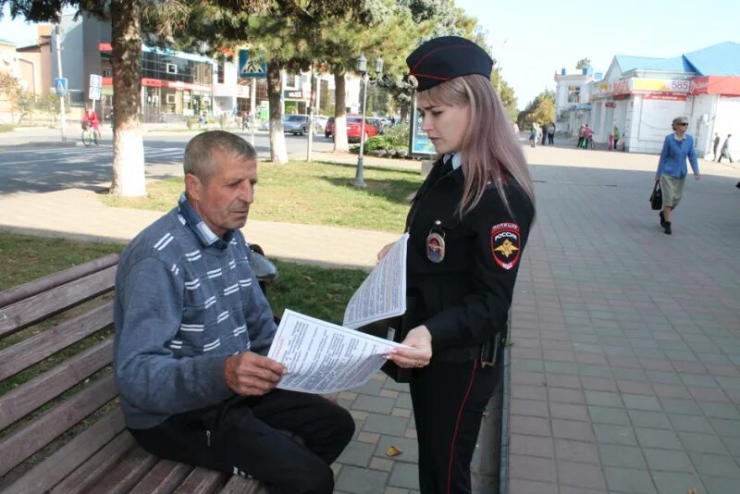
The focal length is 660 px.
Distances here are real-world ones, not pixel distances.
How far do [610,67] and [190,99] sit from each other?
39.2 meters

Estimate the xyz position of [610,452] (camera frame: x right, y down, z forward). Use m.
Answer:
(1.25, 1.07, 3.42)

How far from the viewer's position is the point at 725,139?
35500 mm

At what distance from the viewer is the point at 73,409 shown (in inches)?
89.6

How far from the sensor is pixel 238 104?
248ft

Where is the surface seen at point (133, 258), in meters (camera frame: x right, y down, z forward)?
(-0.73, 0.04, 2.03)

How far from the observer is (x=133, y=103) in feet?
36.3

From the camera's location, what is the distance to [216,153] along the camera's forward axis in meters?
2.22

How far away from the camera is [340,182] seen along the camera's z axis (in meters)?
16.0

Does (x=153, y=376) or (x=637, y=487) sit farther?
(x=637, y=487)

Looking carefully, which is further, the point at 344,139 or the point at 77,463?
the point at 344,139

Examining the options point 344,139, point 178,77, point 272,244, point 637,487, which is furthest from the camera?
point 178,77

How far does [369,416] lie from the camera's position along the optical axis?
152 inches

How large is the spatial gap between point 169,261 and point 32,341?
0.61 m

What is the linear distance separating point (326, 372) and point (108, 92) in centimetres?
5816

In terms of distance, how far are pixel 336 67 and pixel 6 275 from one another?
12.3 m

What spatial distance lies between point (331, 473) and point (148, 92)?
60.3m

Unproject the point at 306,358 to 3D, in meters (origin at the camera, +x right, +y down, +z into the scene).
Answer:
(-0.17, 0.30, 1.77)

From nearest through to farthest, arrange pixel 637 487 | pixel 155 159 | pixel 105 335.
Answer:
pixel 637 487
pixel 105 335
pixel 155 159

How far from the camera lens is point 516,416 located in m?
3.80

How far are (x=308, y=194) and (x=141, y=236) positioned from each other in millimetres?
11468

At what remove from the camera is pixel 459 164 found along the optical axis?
196 centimetres

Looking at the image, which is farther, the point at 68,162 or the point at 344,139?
the point at 344,139
